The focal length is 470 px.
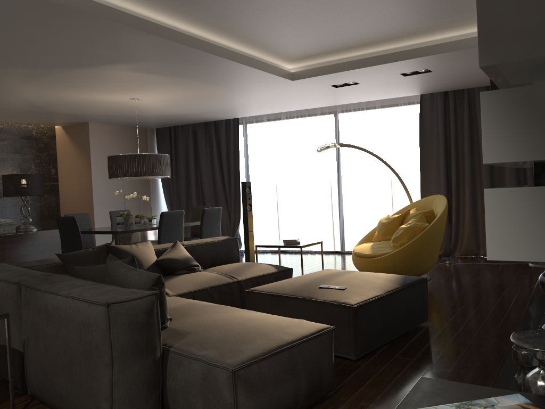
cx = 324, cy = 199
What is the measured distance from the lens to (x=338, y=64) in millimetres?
5496

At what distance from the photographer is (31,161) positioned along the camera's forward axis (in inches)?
322

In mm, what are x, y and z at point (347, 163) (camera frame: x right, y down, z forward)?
(415, -637, 8145)

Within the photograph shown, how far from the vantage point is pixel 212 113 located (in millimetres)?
7825

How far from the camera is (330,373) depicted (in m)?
2.49

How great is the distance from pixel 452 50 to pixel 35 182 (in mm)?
6756

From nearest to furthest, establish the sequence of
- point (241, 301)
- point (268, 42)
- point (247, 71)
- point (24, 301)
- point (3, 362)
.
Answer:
1. point (24, 301)
2. point (3, 362)
3. point (241, 301)
4. point (268, 42)
5. point (247, 71)

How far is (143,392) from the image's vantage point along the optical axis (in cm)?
218

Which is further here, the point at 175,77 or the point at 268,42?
the point at 175,77

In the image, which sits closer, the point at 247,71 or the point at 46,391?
the point at 46,391

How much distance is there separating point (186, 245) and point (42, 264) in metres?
1.29

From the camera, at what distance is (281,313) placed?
3387 mm

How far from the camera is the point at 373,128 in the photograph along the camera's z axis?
26.0ft

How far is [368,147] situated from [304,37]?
3.47 meters

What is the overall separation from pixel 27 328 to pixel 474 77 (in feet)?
18.2

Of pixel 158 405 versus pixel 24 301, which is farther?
pixel 24 301

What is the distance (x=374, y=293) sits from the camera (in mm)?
3288

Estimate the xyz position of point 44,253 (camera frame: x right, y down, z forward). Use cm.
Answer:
(-456, 88, 764)

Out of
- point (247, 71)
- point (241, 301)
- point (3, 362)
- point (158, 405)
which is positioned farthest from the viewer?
point (247, 71)

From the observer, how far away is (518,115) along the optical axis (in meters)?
0.84

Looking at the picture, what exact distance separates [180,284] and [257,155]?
17.4 ft

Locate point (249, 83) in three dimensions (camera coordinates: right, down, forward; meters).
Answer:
(-0.93, -1.45, 5.86)

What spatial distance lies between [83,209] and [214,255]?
15.4 feet
